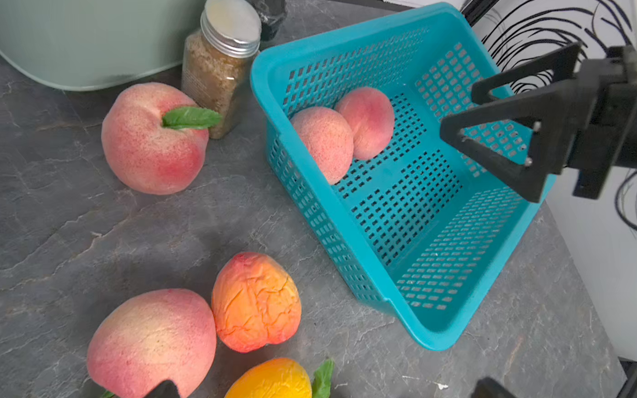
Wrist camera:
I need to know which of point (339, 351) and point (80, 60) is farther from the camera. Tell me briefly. That would be point (339, 351).
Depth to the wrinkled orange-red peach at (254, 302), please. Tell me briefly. I'd say 22.0cm.
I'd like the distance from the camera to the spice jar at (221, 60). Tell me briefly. Roughly 24.2cm from the viewpoint.
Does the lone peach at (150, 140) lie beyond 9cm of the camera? yes
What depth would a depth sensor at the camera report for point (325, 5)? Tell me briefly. Its depth is about 47.3cm.
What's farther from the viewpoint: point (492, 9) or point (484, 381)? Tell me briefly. Point (492, 9) is deeper.
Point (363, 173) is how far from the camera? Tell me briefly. About 39.7cm.
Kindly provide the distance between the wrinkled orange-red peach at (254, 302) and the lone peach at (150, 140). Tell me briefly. 13.0cm or so.
